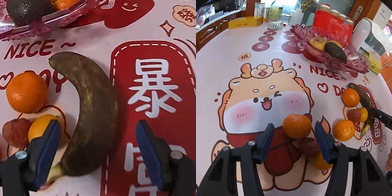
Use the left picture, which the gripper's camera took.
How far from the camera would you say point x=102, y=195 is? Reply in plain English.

Estimated at 125 mm.

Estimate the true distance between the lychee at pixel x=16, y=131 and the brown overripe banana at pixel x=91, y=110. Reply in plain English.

The distance is about 76 mm.

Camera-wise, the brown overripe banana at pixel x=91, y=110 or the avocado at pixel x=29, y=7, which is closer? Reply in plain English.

The brown overripe banana is nearer.

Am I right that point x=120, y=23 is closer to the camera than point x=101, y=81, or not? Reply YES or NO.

NO.

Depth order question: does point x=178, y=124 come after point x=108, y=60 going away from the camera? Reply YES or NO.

NO.

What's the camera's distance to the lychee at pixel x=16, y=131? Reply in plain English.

140 mm or so.

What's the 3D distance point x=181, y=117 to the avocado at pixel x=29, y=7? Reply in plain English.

roughly 216 mm

